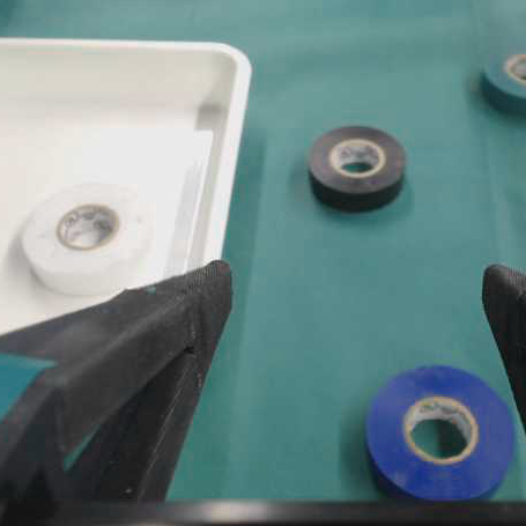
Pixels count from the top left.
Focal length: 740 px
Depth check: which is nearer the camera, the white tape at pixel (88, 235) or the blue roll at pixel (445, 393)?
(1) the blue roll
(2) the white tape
(1)
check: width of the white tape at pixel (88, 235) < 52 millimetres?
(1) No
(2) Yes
(1)
